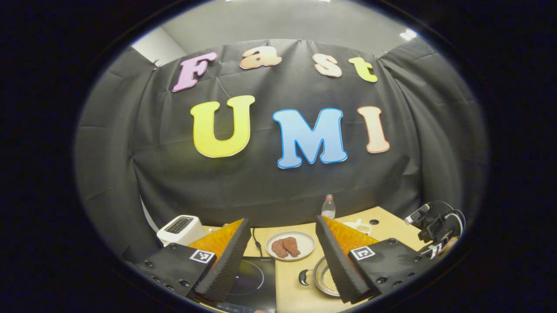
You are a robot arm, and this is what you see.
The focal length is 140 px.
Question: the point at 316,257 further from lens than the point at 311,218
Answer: no

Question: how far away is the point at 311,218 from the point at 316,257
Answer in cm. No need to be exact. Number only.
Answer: 30

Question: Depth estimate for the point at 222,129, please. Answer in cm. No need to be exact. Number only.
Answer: 65

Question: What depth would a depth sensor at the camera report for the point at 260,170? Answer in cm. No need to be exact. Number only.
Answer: 67

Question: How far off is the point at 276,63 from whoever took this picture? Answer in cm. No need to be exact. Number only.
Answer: 69

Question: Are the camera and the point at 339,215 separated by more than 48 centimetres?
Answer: yes

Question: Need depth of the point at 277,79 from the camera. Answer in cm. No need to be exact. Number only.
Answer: 68

